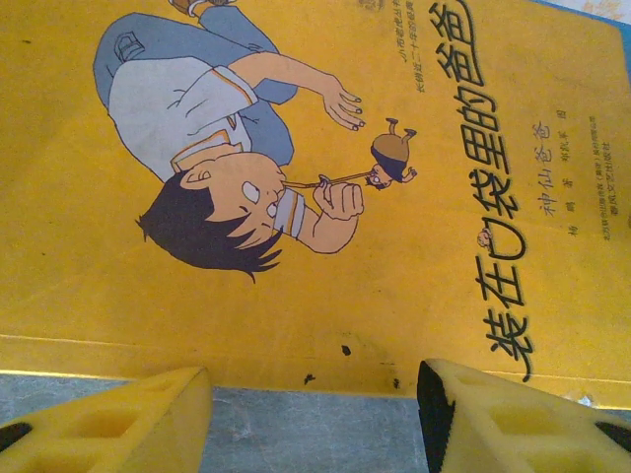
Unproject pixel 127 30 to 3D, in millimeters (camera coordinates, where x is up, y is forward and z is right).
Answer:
(55, 103, -49)

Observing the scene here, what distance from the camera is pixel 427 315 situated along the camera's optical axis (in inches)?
4.14

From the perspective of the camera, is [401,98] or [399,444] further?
[399,444]

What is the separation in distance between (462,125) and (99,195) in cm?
10.7

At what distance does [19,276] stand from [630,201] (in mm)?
179

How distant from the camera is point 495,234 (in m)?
0.117

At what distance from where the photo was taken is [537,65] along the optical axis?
136 millimetres

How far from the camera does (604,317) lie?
4.66 inches

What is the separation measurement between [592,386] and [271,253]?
101 millimetres

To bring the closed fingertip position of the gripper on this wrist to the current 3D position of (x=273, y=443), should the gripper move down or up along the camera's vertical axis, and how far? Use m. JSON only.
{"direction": "down", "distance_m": 0.095}

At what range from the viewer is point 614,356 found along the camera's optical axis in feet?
0.382

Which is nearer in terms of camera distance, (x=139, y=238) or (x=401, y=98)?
(x=139, y=238)

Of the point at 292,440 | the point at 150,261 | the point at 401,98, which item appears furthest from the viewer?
the point at 292,440

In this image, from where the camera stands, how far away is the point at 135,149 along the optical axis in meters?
0.096

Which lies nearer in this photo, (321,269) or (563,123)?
(321,269)

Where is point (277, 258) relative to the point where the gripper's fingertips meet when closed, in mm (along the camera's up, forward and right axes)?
(29, 5, -10)

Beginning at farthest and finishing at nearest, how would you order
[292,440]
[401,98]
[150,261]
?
1. [292,440]
2. [401,98]
3. [150,261]

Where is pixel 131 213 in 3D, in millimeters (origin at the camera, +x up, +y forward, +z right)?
(6, 93, -43)

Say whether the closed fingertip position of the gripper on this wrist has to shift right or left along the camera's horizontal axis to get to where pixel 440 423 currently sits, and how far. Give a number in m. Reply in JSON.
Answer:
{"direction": "right", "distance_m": 0.025}

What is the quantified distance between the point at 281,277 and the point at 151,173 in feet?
0.136

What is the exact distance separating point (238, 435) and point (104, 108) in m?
0.210

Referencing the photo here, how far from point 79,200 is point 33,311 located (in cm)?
2.7

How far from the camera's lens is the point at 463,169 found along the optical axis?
4.70 inches

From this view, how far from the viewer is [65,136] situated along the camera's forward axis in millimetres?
93

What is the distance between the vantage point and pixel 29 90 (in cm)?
9.3

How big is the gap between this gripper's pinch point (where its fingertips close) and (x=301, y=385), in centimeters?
0.4

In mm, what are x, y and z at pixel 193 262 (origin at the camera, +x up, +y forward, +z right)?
(-6, 94, -28)
